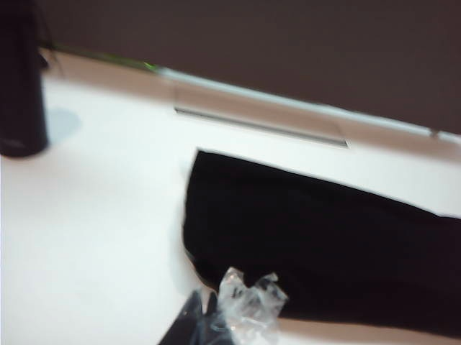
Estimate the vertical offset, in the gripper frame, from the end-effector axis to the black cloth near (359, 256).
23.3 centimeters down
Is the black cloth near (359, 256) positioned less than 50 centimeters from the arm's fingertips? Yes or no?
yes
